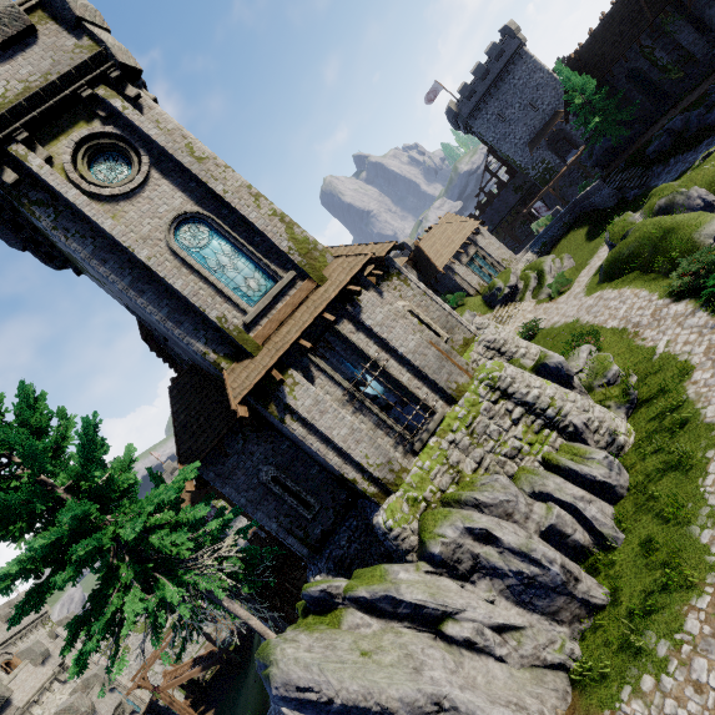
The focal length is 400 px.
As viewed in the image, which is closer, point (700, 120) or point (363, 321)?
point (363, 321)

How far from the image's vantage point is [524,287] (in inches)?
1223

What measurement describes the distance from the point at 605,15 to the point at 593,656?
46.4 meters

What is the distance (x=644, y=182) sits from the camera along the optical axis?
31984 mm

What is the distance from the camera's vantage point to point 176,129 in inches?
570

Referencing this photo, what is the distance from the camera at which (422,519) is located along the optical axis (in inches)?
469

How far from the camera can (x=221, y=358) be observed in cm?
1294

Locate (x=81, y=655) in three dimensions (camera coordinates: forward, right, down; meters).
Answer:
(8.72, -6.20, 6.70)

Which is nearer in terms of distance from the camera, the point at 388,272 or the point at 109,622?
the point at 109,622

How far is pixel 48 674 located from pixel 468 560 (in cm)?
4566

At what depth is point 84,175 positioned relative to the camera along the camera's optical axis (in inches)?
519

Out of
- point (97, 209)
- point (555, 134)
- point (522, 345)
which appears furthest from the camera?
point (555, 134)

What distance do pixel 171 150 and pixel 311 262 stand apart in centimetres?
589

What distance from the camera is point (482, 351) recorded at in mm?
17782

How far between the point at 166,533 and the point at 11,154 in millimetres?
12592

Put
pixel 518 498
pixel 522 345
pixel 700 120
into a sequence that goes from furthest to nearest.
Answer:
pixel 700 120 > pixel 522 345 > pixel 518 498

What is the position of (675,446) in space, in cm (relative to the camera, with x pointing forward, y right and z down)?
(1189, 946, 265)

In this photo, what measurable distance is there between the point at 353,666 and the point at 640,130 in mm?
46328

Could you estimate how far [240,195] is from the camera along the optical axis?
1442 cm

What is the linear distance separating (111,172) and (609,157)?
41.5 m

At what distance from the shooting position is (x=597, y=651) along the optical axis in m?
9.49

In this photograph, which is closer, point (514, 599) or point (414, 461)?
point (514, 599)

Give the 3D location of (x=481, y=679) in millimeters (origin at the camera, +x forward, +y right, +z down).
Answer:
(9621, 3039, 7938)
